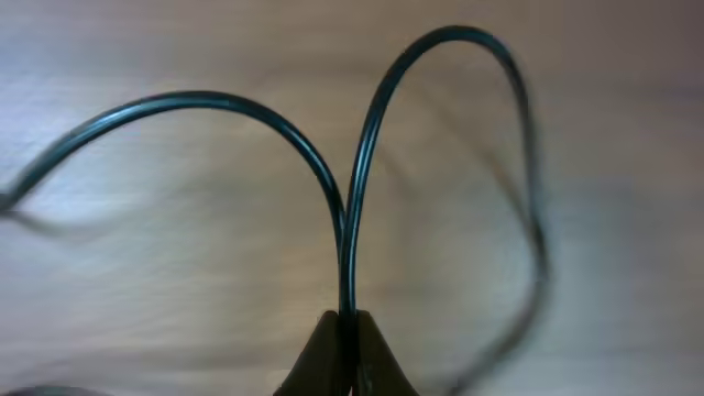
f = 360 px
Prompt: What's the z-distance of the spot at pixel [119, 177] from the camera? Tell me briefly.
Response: Close to 4.8 inches.

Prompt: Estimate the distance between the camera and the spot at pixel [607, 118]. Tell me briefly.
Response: Maybe 5.6 inches.

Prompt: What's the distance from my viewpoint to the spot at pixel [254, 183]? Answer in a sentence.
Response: It's about 5.0 inches away.

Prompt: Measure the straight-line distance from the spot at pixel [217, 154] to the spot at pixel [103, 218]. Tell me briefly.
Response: About 1.7 inches, straight-line.

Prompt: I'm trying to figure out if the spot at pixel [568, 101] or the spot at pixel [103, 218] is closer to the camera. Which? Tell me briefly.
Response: Going with the spot at pixel [103, 218].

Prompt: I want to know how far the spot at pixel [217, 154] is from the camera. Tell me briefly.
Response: Approximately 4.9 inches.

